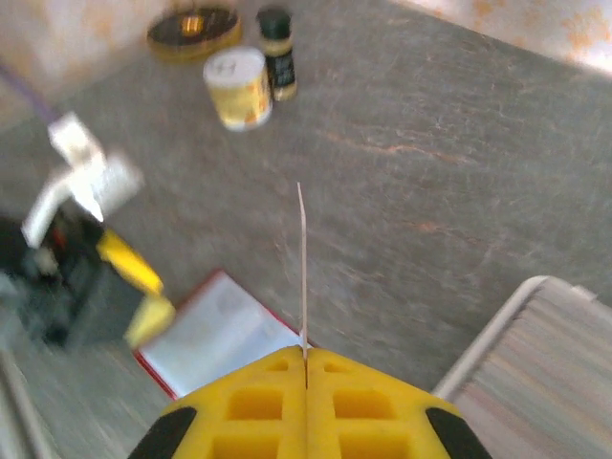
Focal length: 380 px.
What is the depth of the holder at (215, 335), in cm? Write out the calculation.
Physical span ~ 9.9 cm
Edge pixels: (171, 393), (260, 304)
Apparent span = sqrt((260 - 171)**2 + (393 - 304)**2) = 126 px
Distance = focal length * physical span / apparent span = 380 * 9.9 / 126 = 29.9 cm
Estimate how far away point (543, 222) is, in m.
0.362
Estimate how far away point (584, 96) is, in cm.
45.9
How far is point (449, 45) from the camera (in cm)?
54.5
